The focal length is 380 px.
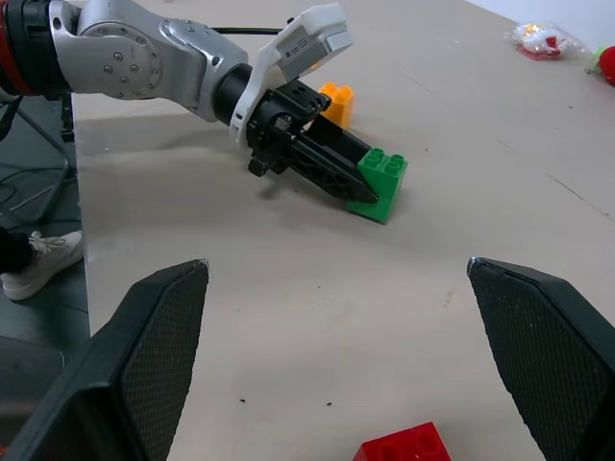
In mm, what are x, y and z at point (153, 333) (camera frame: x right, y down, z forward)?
(-26, 18, 65)

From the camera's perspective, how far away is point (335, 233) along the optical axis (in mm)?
265

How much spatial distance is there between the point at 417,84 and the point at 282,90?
0.27 metres

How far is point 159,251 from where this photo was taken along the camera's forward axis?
0.24m

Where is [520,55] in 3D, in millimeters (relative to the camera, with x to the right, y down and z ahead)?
(332, -269, 582)

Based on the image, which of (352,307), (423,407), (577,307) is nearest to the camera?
(577,307)

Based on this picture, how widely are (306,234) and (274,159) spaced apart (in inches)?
2.20

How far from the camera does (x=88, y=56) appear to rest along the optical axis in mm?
238

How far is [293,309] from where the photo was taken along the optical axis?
21.7 centimetres

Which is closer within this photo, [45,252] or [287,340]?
[287,340]

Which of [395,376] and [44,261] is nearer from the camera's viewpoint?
[395,376]

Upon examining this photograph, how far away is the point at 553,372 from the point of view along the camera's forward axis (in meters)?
0.07

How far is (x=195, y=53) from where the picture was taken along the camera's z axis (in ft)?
0.84

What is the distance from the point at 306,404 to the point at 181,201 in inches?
6.60

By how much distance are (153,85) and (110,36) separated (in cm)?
3.9

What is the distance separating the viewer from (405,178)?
0.32 metres

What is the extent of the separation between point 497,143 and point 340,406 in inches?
12.45

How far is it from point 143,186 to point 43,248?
980 mm

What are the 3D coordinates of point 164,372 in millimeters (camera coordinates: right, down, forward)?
(-26, 26, 69)

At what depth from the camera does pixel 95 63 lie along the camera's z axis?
24.2 centimetres

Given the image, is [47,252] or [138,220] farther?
[47,252]

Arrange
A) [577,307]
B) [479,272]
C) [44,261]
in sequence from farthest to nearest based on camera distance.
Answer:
[44,261] > [479,272] > [577,307]

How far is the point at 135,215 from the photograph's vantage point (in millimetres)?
262
